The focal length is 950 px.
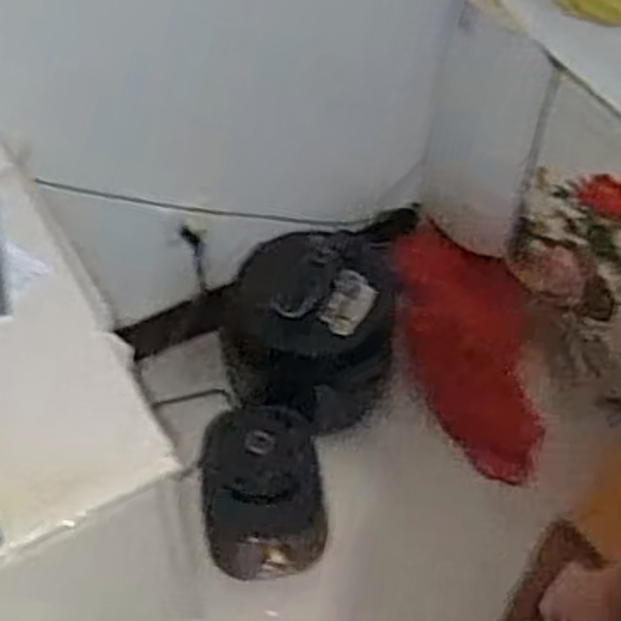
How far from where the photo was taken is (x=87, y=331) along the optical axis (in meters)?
1.047

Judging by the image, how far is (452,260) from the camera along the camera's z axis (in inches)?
65.19

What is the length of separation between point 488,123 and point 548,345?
0.399 m

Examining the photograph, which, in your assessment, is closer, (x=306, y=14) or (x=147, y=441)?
(x=147, y=441)

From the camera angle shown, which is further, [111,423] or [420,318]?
[420,318]

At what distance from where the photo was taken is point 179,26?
1.421 meters

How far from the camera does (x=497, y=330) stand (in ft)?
5.444

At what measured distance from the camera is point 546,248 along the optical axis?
1569mm

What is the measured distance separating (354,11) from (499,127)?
310 millimetres

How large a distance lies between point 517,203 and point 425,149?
0.211 meters

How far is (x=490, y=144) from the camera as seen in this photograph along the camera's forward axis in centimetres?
159.8

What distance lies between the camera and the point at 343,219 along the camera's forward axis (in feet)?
5.785

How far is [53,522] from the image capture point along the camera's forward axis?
0.924m

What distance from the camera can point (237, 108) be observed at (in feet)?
5.155

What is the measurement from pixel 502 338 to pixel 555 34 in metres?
0.524

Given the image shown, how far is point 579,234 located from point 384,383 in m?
0.408

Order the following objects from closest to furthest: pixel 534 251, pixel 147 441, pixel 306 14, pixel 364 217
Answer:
pixel 147 441, pixel 306 14, pixel 534 251, pixel 364 217

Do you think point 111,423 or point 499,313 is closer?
point 111,423

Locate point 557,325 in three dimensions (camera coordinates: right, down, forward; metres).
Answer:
(0.426, 0.025, 1.650)

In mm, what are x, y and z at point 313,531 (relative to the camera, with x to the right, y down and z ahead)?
(4, 332, 1434)

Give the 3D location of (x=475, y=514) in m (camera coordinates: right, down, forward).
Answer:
(0.284, 0.351, 1.645)

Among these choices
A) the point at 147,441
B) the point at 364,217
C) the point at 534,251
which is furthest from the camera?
the point at 364,217

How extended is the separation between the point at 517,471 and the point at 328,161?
24.82 inches
